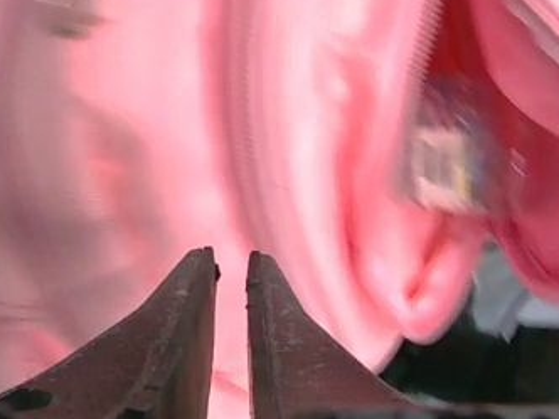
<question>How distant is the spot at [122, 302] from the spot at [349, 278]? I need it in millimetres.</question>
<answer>78 mm</answer>
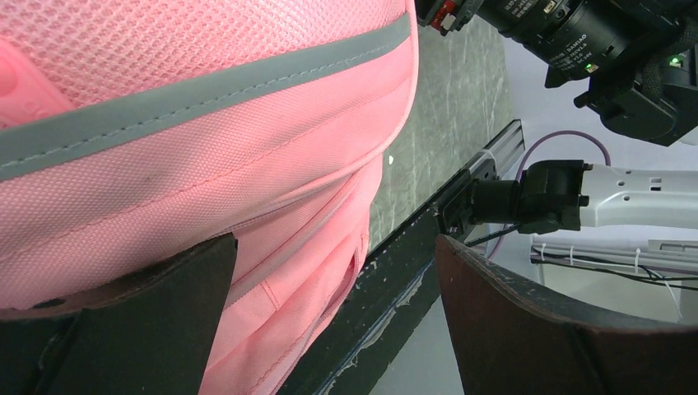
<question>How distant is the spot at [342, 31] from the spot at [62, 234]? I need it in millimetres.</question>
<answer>97 mm</answer>
